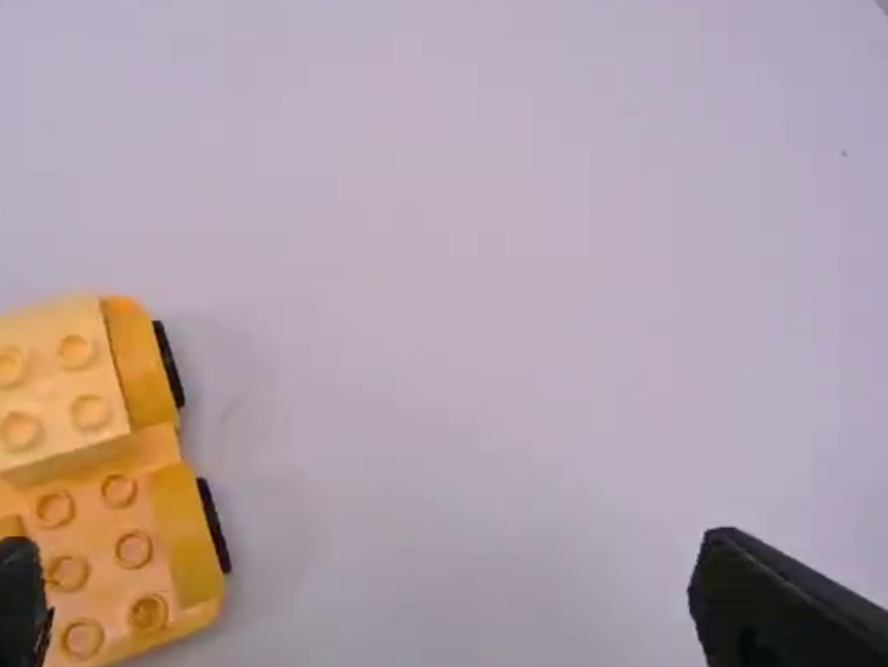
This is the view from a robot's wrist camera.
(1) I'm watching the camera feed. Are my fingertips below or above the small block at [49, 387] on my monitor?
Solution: below
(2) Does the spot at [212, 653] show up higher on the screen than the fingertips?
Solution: no
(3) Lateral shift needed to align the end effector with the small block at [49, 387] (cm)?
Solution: 7.8 cm left
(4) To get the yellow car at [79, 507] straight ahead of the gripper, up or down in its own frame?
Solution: down
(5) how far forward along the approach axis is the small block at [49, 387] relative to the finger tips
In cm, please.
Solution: 7.1 cm
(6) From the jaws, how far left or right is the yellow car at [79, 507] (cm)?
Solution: 7.4 cm left
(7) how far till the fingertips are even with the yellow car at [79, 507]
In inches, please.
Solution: 2.5 in
